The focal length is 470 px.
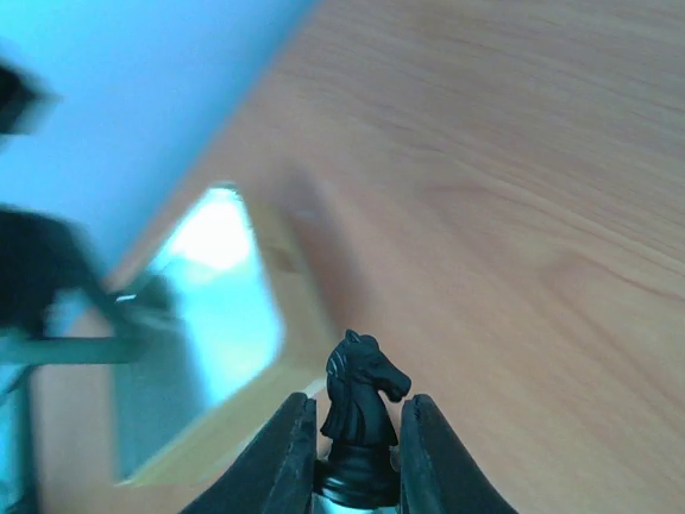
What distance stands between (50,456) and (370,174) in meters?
0.476

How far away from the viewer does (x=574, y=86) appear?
11.18 inches

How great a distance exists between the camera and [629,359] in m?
0.216

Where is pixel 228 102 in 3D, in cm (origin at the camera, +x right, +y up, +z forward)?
(-14.8, 20.1, 60.9)

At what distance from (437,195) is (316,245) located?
0.355ft

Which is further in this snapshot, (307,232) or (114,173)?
(114,173)

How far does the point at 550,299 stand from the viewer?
9.78 inches

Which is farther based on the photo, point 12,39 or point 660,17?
point 12,39

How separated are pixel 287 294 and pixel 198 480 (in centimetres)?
17.0

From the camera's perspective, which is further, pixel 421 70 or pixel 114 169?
pixel 114 169

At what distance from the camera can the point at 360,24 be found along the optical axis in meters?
0.453

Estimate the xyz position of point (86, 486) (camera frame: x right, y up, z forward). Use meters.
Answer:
(-0.249, -0.223, 0.457)

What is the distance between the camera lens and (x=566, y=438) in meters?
0.220

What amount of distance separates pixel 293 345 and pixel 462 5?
0.302 m

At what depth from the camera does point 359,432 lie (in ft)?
0.238

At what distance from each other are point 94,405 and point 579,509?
47.8cm

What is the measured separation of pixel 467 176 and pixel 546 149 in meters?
0.052

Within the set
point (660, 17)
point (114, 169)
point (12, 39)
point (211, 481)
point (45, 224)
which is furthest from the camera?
point (114, 169)

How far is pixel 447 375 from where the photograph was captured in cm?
27.0

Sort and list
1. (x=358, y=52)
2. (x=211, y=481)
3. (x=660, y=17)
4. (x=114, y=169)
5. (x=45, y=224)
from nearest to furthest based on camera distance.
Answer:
1. (x=45, y=224)
2. (x=660, y=17)
3. (x=211, y=481)
4. (x=358, y=52)
5. (x=114, y=169)

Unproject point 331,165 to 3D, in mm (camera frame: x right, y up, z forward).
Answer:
(-9, 79, 403)

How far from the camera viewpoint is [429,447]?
7.1cm

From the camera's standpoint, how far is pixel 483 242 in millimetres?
286
